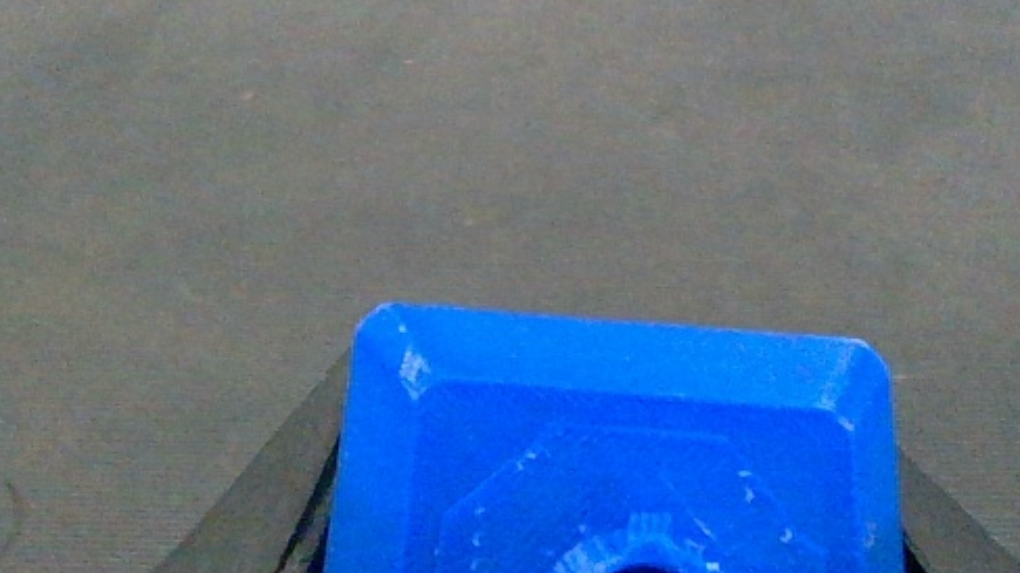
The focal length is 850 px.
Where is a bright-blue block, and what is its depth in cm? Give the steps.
Pixel: (626, 446)
Edges: (335, 474), (897, 474)
Size in pixels = 897 - 335 = 562 px
True size ≈ 4.5 cm
Distance from the camera = focal length * true size / size in pixels = 850 * 4.5 / 562 = 6.8 cm
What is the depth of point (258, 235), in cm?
43.1
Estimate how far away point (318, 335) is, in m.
0.382
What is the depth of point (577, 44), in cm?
54.3
